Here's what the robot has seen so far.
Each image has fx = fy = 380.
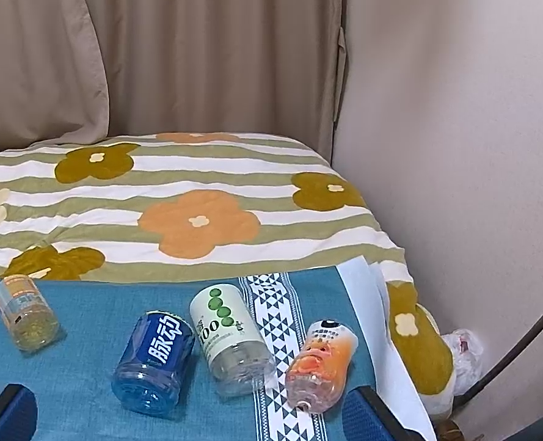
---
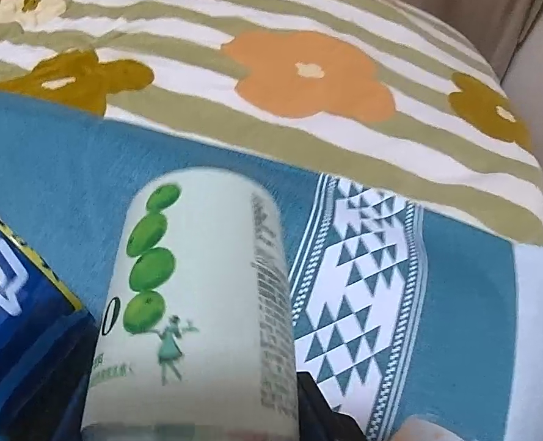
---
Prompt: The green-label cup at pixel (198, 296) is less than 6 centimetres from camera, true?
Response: No

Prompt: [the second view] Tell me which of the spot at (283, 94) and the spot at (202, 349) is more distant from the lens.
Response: The spot at (283, 94)

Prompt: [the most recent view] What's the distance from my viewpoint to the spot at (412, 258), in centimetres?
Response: Around 19.8 centimetres

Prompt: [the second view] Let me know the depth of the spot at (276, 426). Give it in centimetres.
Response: Around 7.8 centimetres

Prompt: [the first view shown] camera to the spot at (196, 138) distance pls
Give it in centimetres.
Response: Around 131.1 centimetres

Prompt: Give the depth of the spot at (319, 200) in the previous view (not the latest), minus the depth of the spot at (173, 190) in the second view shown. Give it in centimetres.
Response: 93.0 centimetres

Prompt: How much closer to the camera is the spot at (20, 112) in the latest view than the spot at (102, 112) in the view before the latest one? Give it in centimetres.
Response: 98.4 centimetres

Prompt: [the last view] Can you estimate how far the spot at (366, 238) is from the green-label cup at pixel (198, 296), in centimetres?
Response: Around 12.8 centimetres

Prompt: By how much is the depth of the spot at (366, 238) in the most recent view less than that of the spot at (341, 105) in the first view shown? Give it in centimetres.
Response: 124.5 centimetres

